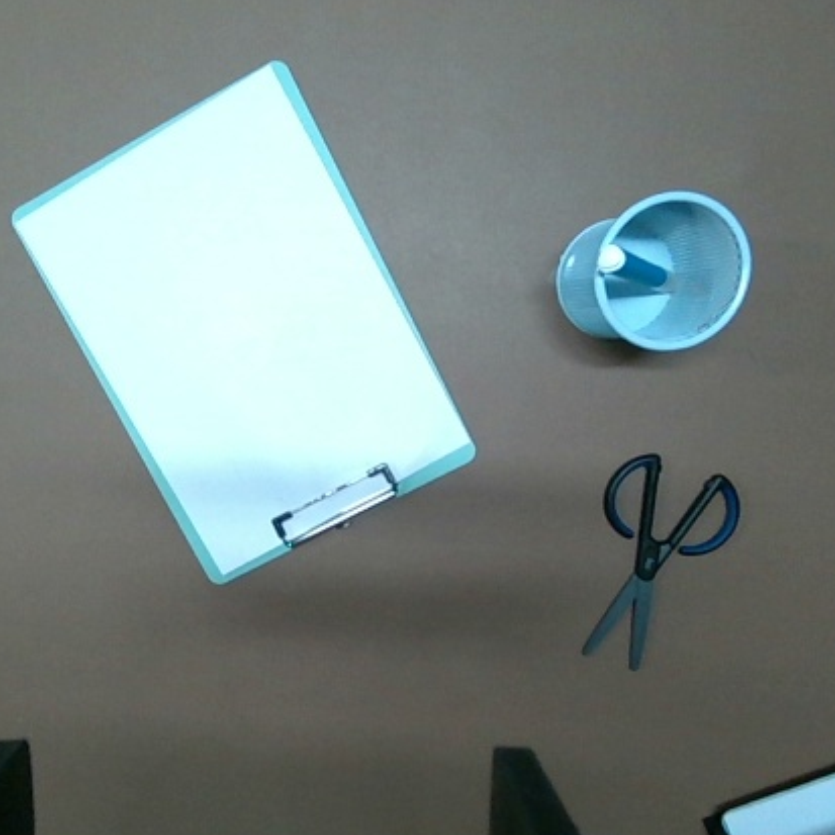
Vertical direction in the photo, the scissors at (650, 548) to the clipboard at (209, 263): up.
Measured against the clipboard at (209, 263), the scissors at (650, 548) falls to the right in the image.
